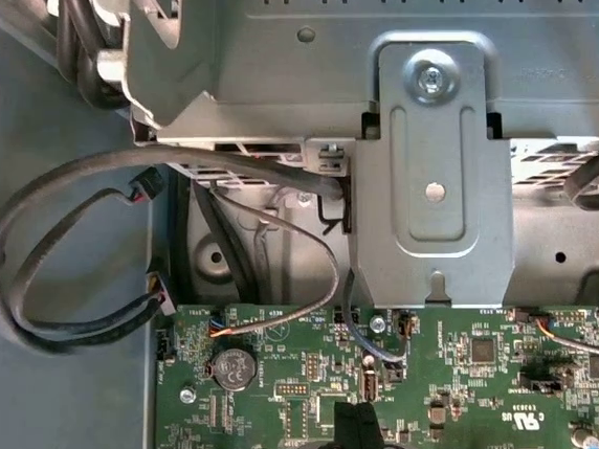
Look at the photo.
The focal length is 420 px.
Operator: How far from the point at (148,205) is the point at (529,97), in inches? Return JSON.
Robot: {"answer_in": 6.5}
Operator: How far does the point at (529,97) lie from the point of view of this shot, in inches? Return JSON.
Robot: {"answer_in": 5.0}
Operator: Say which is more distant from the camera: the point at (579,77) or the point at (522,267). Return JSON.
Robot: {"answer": "point at (522,267)"}
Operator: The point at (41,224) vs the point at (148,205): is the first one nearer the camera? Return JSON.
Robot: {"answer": true}
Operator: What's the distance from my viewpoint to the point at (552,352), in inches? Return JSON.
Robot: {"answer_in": 7.8}
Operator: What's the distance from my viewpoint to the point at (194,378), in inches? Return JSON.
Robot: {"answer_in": 8.1}
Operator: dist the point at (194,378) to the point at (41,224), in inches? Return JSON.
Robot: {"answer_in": 4.7}
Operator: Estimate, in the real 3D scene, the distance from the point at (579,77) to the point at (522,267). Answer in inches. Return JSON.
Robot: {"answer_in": 4.6}
